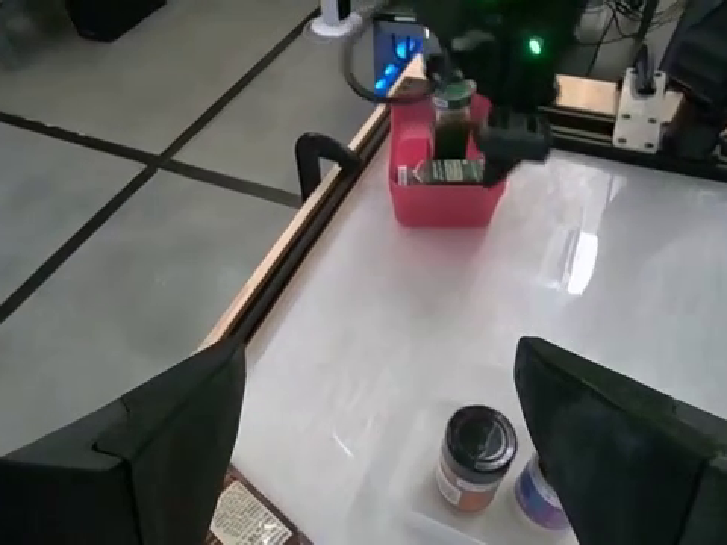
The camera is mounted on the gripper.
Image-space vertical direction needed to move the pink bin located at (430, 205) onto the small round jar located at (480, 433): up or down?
down

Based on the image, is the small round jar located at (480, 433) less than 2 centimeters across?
nope

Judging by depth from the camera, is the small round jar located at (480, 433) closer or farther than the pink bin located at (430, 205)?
closer

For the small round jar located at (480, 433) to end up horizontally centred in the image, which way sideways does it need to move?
left

